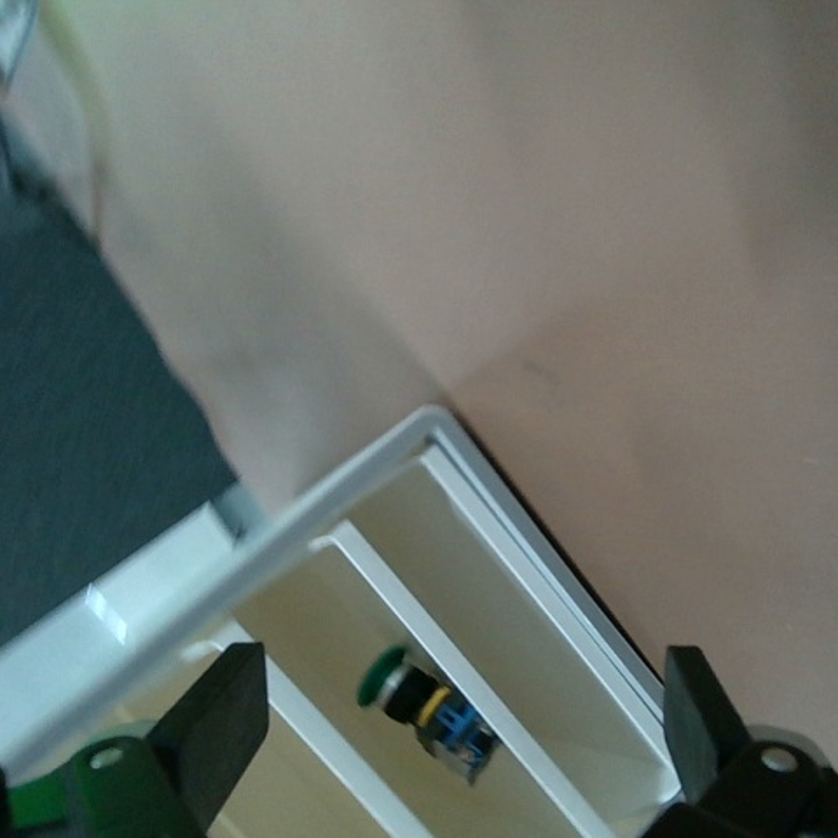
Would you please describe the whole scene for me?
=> A white container with dividers sits on a pale, beige-pink surface, and a push-button component with a green cap lies in one of its compartments. A dark, textured surface is on the left, and two dark gripper fingers reach in from the bottom corners.
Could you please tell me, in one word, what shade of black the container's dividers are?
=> White
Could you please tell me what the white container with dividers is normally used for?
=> It is normally used for storing small items and keeping them sorted in separate compartments.
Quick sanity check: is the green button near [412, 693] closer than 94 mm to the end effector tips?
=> no
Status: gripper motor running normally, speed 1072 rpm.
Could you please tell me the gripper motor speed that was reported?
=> The reported gripper motor speed is 1072 rpm.
